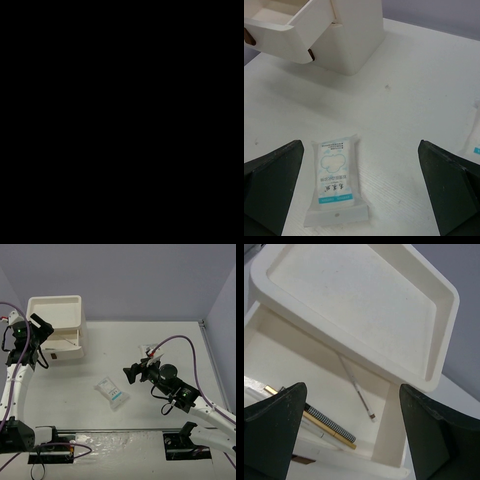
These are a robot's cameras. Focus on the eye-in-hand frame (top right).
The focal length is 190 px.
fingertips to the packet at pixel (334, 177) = 226mm
